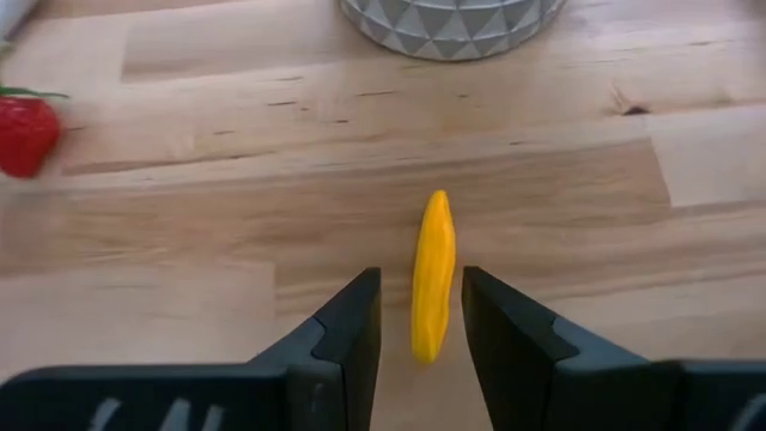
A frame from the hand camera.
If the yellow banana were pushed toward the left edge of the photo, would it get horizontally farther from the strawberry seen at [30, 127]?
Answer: no
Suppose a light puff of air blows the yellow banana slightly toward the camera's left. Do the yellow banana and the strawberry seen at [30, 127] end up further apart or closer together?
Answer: closer together
